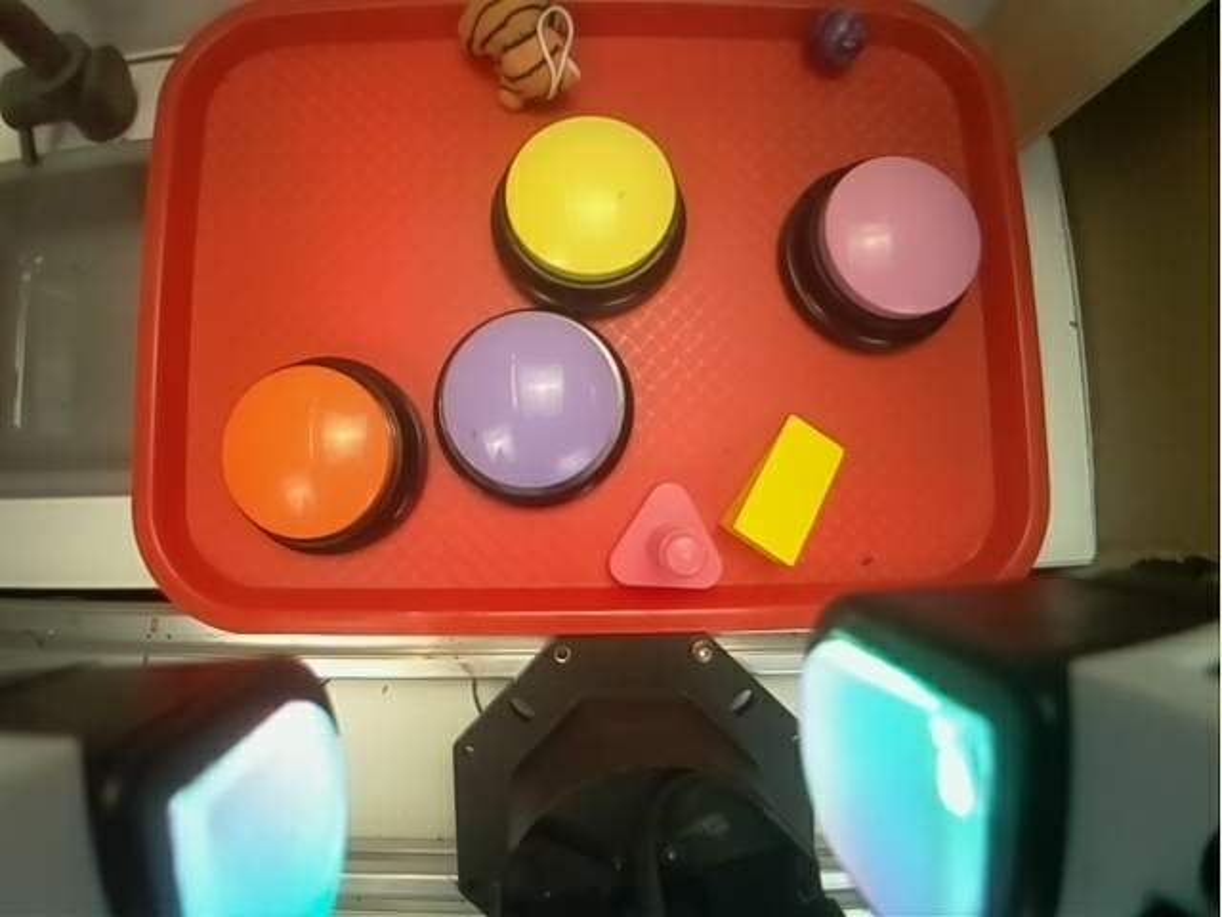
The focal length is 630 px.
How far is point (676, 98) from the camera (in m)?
0.295
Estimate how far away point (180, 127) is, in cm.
27.6
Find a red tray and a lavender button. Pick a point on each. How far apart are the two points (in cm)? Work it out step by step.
Red tray: pixel (346, 172), depth ≈ 28.7 cm
Lavender button: pixel (537, 402), depth ≈ 24.7 cm
Difference in the image plane ≈ 14.5 cm
Depth difference = 28.7 - 24.7 = 4.0 cm
Straight-line distance = √(difference in the image plane² + depth difference²) = √(14.5² + 4.0²) = 15.0 cm
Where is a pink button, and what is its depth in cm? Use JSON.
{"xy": [883, 251], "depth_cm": 25.5}
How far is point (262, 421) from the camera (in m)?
0.236
